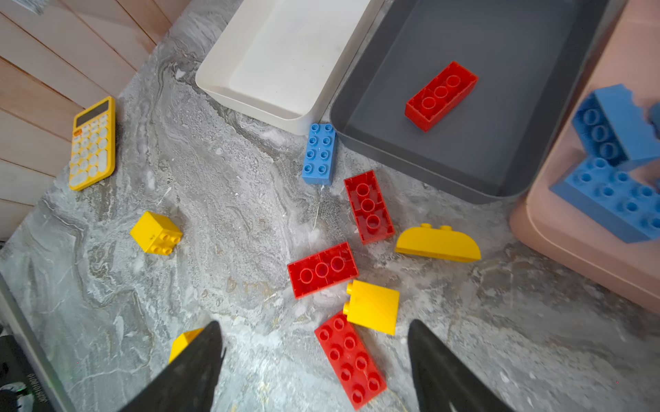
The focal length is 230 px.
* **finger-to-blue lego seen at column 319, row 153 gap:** 7.4 inches
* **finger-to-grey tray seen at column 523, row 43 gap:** 13.9 inches
